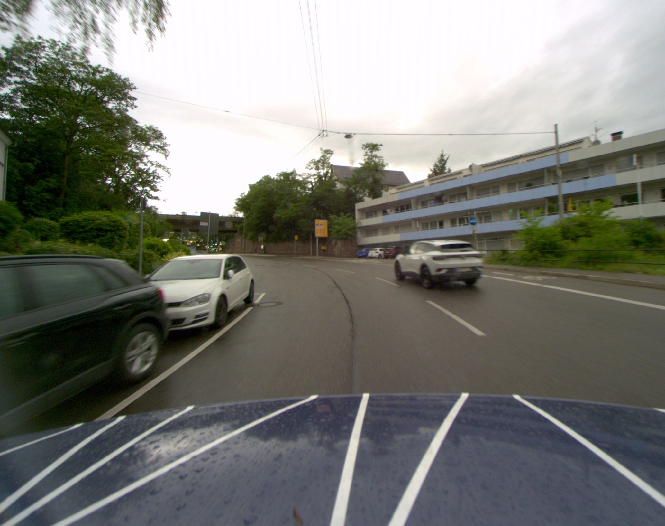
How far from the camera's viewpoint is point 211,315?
586cm

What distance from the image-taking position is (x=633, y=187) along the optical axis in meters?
20.8

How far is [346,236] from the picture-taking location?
43.0m

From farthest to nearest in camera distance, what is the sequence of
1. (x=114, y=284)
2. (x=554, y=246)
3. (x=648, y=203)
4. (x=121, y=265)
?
(x=648, y=203) → (x=554, y=246) → (x=121, y=265) → (x=114, y=284)

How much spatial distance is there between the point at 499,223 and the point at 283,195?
34749 millimetres

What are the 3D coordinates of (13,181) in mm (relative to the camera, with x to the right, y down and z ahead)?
(-23755, -6264, 24914)

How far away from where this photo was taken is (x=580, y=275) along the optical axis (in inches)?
387

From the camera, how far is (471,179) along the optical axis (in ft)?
99.1

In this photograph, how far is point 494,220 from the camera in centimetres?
2989

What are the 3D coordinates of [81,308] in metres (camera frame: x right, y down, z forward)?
(-2.76, 0.49, 3.67)

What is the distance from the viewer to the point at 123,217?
26.4m

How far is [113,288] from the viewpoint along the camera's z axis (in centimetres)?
385

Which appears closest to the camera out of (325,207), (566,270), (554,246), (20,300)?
(20,300)

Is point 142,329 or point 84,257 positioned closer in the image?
point 142,329

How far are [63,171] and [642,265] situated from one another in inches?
1655

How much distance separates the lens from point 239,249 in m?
71.6

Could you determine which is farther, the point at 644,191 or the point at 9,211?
the point at 644,191

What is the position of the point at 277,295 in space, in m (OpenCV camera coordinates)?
(-1.85, 1.11, 10.78)

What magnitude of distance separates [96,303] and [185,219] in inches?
3049

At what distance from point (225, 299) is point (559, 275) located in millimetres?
11620

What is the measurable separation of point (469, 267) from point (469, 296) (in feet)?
3.60

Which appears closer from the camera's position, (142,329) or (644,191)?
(142,329)

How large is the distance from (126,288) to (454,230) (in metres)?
32.8
